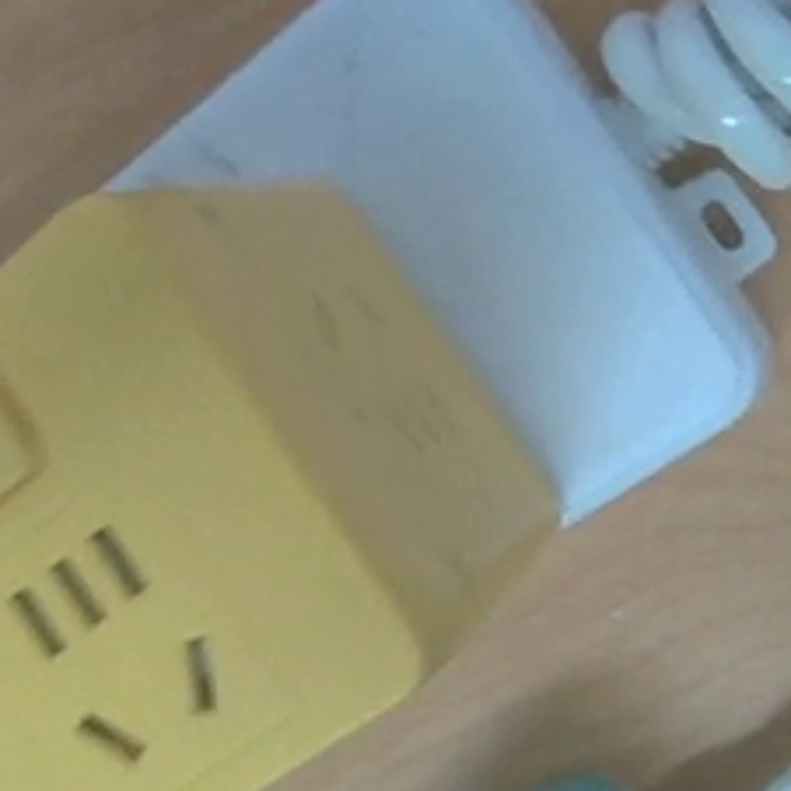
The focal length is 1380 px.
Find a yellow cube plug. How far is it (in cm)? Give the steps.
Location: (183, 498)
Edges: (8, 265), (321, 746)
Apparent span = √((321 − 8)² + (746 − 265)²) = 574 px
Physical span ≈ 5.7 cm
Distance = focal length × physical span / apparent span = 1380 × 5.7 / 574 = 13.7 cm
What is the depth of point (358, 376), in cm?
15.5
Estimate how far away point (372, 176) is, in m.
0.19
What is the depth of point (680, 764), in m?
0.21
